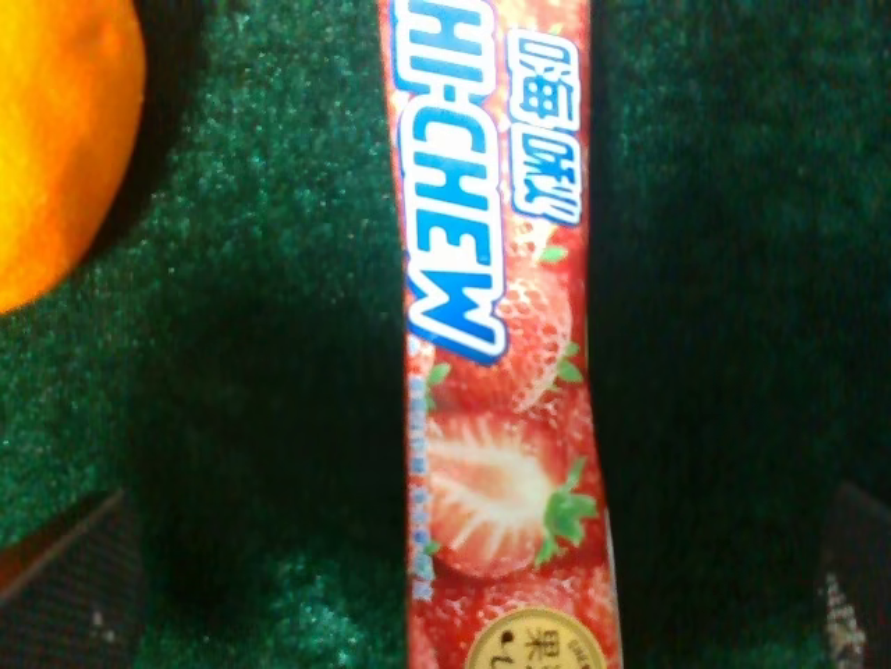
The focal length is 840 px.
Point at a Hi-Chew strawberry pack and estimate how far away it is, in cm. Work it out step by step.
Location: (487, 77)
Opposite edges: (407, 338), (587, 330)
Size in the image = sqrt((587 - 407)^2 + (338 - 330)^2) = 180 px
Physical size ≈ 2.5 cm
Distance from the camera = focal length * physical size / size in the image = 840 * 2.5 / 180 = 11.7 cm
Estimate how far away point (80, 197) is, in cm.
11.2
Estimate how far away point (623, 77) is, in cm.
13.4
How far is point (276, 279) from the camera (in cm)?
13.8
